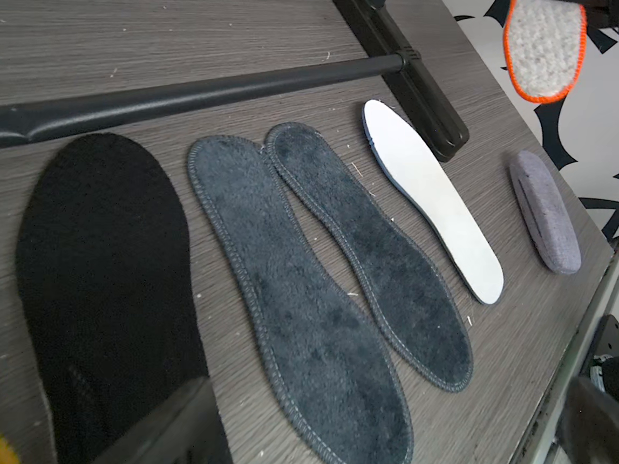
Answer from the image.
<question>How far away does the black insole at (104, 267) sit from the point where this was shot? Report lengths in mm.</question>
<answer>222 mm.</answer>
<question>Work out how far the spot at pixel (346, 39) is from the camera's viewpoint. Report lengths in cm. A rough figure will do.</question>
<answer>41 cm.</answer>
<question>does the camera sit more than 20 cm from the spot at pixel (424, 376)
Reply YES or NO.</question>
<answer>YES.</answer>
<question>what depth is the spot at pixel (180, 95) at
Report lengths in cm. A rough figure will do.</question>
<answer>28 cm.</answer>
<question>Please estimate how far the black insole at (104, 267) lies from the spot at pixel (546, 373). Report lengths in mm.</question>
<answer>383 mm.</answer>
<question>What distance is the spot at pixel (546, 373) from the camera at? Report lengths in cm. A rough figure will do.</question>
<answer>34 cm.</answer>
